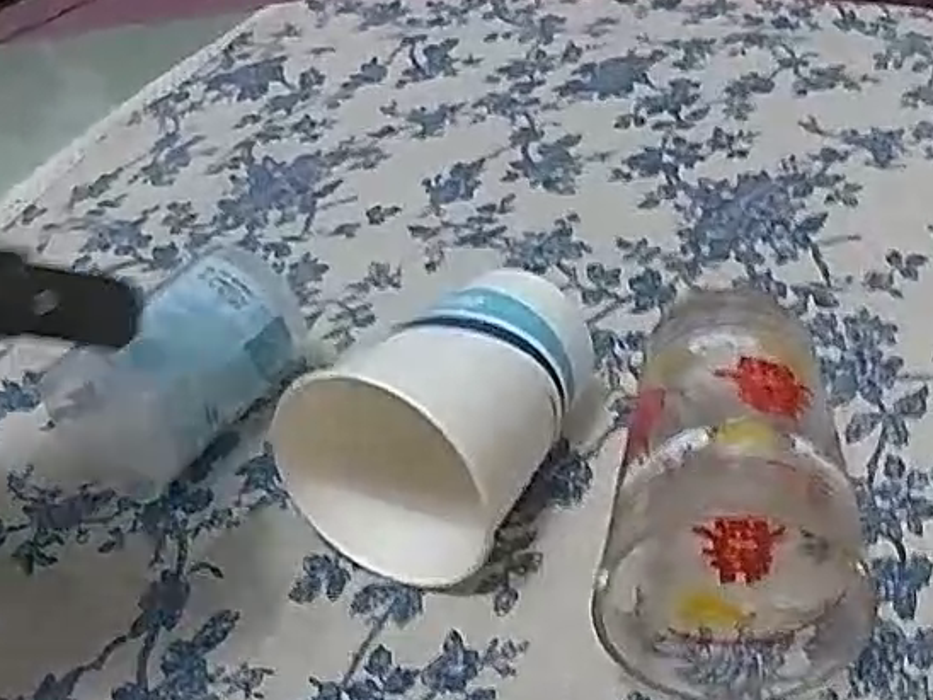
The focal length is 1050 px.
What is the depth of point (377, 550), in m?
0.31
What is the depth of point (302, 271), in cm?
44.6
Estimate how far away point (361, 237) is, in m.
0.46
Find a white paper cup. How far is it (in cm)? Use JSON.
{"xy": [417, 438], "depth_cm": 27.6}
